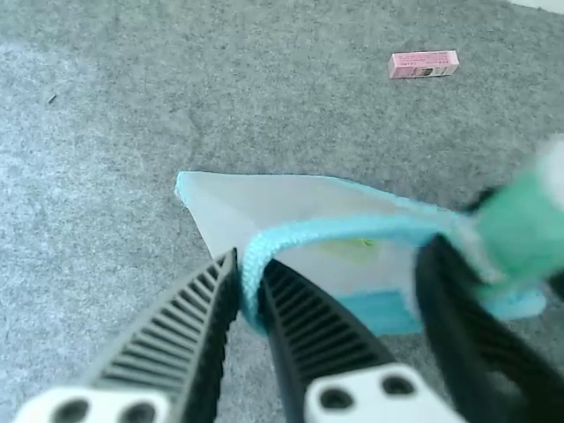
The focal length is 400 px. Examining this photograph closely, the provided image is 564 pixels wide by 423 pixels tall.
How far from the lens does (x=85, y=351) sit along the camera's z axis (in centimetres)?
28.0

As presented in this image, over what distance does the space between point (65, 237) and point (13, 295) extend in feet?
0.176

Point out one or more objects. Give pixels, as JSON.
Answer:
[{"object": "teal pouch", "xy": [290, 211]}]

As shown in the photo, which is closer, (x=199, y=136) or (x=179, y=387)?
(x=179, y=387)

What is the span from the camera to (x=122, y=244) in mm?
302

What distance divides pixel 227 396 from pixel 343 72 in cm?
27.7

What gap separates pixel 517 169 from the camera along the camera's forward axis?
32.8 cm

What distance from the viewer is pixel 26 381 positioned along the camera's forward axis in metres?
0.274

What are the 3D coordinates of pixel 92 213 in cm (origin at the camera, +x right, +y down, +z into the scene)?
(-14.6, -0.1, 30.8)

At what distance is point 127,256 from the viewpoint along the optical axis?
0.981ft

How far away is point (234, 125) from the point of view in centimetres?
33.3

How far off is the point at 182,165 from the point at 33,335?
16.3 cm

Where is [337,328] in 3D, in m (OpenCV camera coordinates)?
(0.013, 0.027, 0.094)

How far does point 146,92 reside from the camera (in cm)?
34.0

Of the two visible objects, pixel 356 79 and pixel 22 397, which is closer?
pixel 22 397

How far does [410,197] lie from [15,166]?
31.7cm

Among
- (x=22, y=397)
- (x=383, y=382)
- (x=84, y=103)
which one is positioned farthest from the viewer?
(x=84, y=103)

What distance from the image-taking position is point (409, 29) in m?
0.369
